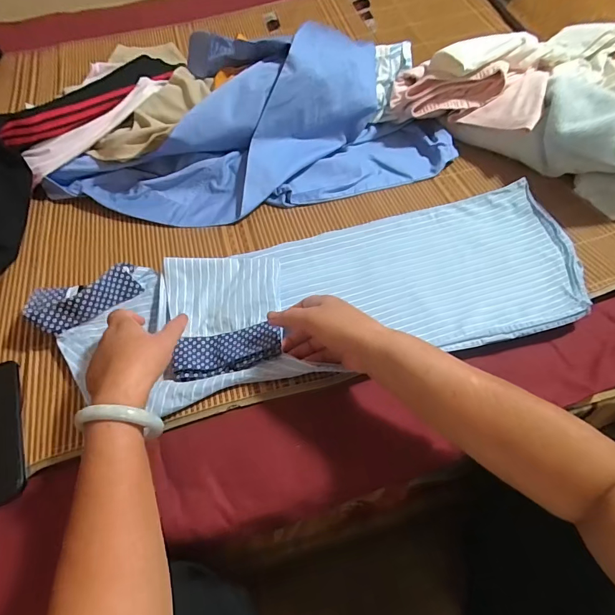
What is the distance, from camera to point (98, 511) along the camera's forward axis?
12.53 inches

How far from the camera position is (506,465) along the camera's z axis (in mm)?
345

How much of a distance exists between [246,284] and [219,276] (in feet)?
0.142

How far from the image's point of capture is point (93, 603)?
0.942 ft

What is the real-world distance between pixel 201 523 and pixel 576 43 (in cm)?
101.0

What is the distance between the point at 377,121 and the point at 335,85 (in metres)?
0.145

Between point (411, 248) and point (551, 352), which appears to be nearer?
point (551, 352)

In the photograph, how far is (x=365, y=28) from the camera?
97.5 centimetres

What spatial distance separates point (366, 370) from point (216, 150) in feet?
1.450

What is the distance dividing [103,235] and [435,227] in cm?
50.1

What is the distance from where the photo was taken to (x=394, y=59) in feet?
2.396

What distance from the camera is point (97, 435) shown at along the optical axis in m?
0.339

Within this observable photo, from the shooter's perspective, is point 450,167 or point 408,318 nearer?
point 408,318

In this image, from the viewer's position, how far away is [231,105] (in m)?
0.619

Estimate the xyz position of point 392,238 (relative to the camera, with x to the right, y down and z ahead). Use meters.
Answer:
(0.122, -0.099, 0.583)

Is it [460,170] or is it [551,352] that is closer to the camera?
[551,352]

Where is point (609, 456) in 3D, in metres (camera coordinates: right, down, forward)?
(0.232, 0.115, 0.312)

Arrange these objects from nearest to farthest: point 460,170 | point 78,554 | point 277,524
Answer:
point 78,554, point 277,524, point 460,170

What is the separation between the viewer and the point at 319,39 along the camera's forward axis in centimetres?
64.1

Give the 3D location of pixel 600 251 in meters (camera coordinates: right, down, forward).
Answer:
(0.394, -0.075, 0.546)

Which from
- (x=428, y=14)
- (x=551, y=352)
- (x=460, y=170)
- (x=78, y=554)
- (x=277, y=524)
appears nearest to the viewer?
(x=78, y=554)

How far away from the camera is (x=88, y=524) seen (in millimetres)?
312

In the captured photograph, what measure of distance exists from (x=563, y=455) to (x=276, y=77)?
0.608 metres
